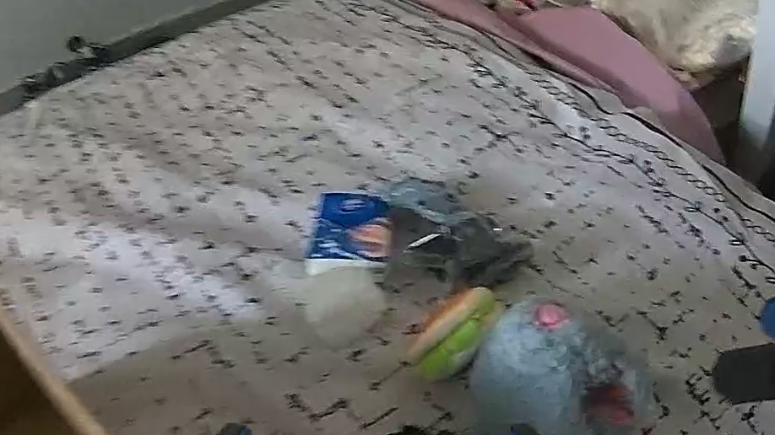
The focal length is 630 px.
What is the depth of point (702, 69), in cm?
64.3
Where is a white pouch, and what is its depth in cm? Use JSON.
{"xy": [342, 302], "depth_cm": 36.2}
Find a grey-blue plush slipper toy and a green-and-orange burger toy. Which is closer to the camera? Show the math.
Grey-blue plush slipper toy: at (557, 378), depth ~ 27.7 cm
Green-and-orange burger toy: at (456, 331), depth ~ 31.5 cm
Comparison: 27.7 < 31.5
Answer: grey-blue plush slipper toy
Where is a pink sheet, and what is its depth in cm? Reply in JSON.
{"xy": [608, 53], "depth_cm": 62.7}
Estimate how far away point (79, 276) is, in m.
0.416
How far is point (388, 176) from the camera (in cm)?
49.6
